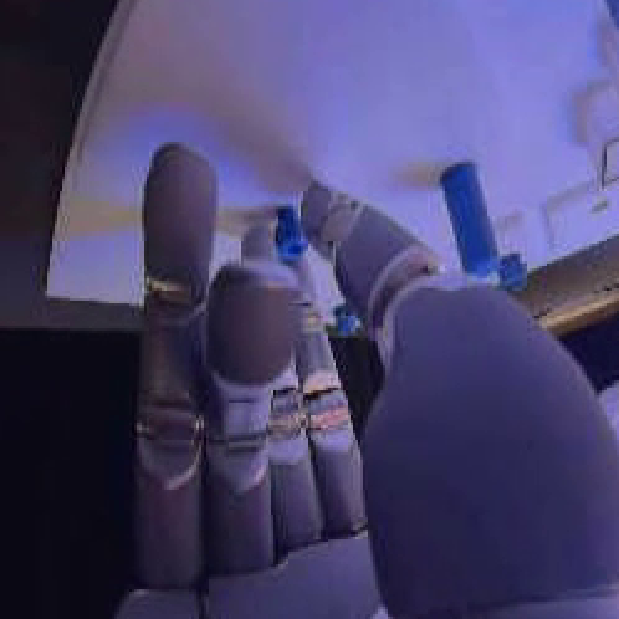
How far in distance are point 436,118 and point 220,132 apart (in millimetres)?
76

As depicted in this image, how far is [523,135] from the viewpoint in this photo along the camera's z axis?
120 mm

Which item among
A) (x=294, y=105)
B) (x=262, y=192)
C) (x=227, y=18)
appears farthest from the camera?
(x=262, y=192)

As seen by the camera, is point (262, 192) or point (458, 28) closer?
point (458, 28)

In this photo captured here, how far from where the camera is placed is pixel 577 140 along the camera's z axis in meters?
0.121

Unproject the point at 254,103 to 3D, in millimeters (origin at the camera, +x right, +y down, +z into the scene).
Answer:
(-18, -50, 96)

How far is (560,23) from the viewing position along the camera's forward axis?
0.072 meters

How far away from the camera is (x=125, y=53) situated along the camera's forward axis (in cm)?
7.2

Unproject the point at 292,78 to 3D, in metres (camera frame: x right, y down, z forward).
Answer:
(-0.007, -0.054, 0.090)

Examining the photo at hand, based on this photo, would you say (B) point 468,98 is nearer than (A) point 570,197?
Yes

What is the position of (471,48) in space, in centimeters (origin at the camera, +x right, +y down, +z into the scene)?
(4.7, -6.7, 8.4)

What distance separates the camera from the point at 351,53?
85 millimetres

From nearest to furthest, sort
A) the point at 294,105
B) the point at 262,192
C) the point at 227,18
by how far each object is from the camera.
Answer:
the point at 227,18 < the point at 294,105 < the point at 262,192

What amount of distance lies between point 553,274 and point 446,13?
1.282ft

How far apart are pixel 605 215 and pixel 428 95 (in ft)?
0.686

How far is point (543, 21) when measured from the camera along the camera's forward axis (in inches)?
2.84

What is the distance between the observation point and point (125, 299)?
0.635ft

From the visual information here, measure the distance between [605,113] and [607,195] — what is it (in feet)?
0.328

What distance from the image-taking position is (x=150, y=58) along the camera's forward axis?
7.5 centimetres

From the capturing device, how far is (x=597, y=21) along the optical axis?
6.7cm

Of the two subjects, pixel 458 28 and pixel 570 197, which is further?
pixel 570 197

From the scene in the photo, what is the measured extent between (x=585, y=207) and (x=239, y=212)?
217 mm

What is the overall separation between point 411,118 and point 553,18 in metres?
0.056
